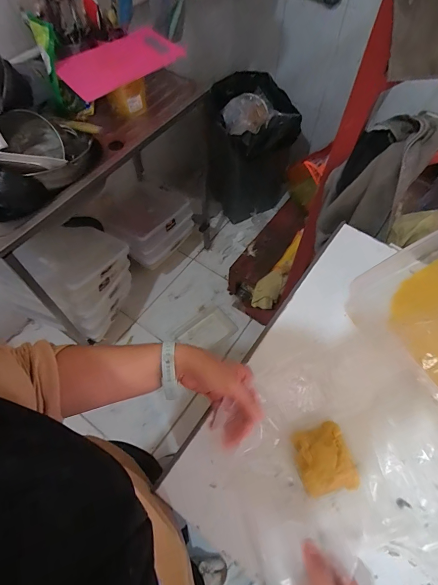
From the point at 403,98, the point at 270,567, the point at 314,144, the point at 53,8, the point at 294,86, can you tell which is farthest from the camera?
the point at 314,144

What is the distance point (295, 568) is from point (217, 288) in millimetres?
1184

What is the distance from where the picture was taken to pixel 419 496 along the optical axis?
15.98 inches

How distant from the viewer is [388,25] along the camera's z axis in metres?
0.459

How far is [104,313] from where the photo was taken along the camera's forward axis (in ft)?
3.813

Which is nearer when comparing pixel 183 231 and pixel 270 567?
pixel 270 567

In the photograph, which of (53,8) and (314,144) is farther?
(314,144)

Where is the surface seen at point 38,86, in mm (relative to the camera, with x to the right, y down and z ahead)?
(-448, -509, 822)

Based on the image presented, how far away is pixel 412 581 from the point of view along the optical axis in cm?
37.2

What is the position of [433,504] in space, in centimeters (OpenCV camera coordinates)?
(25.7, 25.4, 39.9)

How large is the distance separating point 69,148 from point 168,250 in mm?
569

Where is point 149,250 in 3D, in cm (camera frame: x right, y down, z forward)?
(-26.1, -15.9, 125.1)

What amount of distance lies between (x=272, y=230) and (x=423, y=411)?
109.1cm

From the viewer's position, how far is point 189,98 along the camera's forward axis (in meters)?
0.944

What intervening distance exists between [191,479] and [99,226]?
101.5cm

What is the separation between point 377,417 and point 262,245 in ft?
3.463

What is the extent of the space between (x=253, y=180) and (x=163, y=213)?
47.5 centimetres

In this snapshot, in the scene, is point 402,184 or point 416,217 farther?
point 416,217

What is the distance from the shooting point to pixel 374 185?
1.999 ft

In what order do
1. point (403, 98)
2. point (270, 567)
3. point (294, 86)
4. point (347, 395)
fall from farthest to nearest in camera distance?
point (294, 86) → point (403, 98) → point (347, 395) → point (270, 567)

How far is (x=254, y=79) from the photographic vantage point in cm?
137.7

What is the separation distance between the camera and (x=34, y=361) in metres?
0.369

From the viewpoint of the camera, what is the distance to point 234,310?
146.6cm
